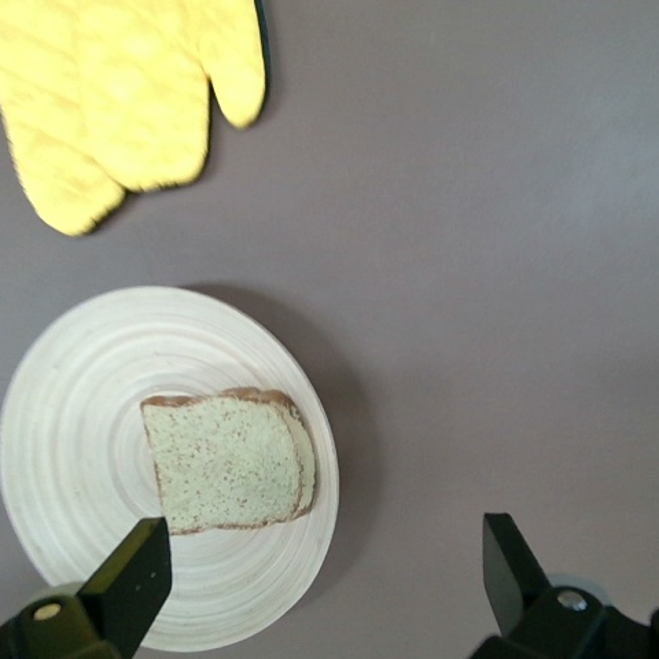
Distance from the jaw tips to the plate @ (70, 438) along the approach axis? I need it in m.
Still 0.295 m.
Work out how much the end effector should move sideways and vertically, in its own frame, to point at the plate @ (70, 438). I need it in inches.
It's 9.5 in to the left and 2.7 in down.
